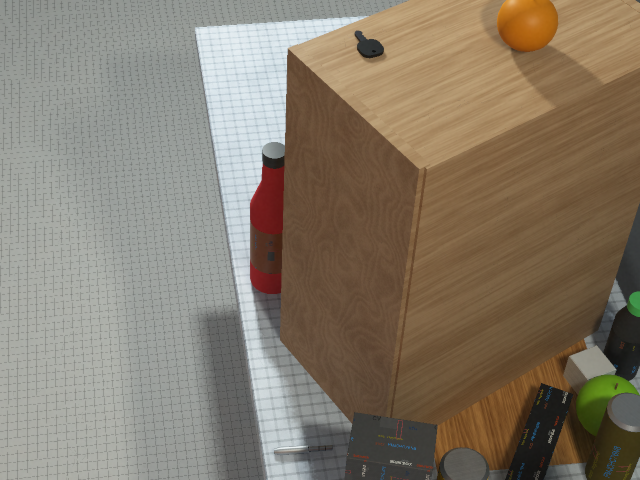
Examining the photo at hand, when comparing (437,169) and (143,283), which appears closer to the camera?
(437,169)

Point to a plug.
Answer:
(301, 449)

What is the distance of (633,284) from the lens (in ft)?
7.210

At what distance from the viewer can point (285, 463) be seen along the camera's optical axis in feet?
4.715

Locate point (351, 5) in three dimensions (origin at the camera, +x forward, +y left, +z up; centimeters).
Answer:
(333.3, -8.6, 64.4)

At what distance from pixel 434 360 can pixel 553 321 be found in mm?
207

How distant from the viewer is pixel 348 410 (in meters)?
1.473

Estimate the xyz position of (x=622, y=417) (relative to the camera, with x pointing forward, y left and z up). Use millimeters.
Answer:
(1338, -333, -196)

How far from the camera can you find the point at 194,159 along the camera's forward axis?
2.878 metres

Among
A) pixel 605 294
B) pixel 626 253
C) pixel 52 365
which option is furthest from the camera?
pixel 52 365

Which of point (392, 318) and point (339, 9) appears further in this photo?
point (339, 9)

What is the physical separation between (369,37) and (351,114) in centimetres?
11.5

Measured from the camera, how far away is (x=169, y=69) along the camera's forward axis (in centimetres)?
310.8

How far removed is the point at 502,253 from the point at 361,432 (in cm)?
24.3

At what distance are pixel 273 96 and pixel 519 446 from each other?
737mm

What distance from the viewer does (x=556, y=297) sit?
1.457 meters

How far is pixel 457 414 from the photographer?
1496mm

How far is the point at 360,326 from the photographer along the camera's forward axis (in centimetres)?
135.0

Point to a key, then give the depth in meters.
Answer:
[368,46], 1.231 meters
